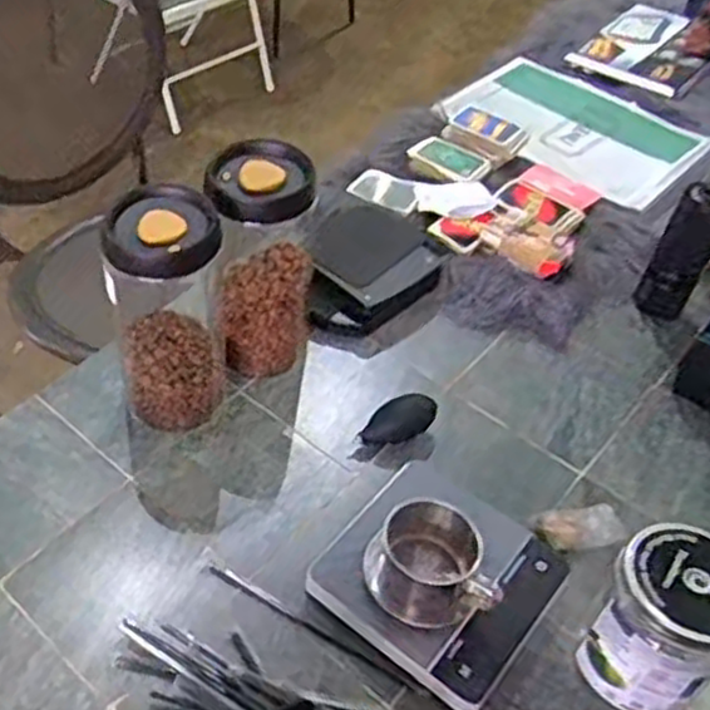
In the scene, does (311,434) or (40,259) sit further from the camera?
(40,259)

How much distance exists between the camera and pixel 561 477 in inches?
33.74

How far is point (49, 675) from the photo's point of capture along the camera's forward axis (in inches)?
25.76

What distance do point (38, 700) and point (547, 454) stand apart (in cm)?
51.5

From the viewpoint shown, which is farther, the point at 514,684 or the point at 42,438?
the point at 42,438

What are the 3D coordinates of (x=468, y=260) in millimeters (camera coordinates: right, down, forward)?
(124, -108, 1004)

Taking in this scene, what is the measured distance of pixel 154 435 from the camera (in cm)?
82.5

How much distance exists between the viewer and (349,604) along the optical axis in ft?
2.306

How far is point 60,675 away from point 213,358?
1.047 ft

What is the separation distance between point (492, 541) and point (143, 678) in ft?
1.002

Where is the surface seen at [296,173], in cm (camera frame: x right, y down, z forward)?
(-5.5, -16.5, 77.5)

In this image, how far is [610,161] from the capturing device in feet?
3.985

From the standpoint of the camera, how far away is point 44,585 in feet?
2.318

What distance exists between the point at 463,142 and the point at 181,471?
2.042ft

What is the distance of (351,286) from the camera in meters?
0.939

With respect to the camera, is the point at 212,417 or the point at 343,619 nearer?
the point at 343,619

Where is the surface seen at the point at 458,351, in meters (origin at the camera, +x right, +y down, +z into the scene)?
(0.106, -0.004, 0.948)

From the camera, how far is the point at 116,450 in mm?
811

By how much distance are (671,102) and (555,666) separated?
0.909 meters

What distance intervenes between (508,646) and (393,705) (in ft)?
0.332

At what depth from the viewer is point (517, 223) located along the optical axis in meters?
1.048

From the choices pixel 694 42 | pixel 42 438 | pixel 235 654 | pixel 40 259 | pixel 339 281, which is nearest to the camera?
pixel 235 654

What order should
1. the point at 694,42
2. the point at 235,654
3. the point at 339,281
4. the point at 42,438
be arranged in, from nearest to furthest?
the point at 235,654
the point at 42,438
the point at 339,281
the point at 694,42
